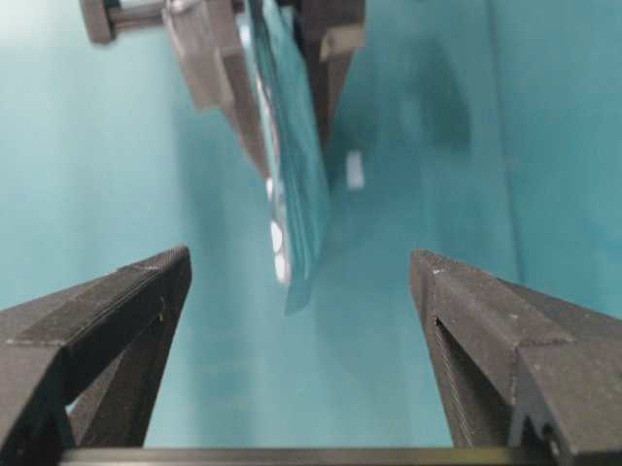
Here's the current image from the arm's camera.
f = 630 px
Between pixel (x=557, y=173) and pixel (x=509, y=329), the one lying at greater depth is pixel (x=557, y=173).
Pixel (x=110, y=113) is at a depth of 35 cm.
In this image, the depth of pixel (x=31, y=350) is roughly 9 cm.
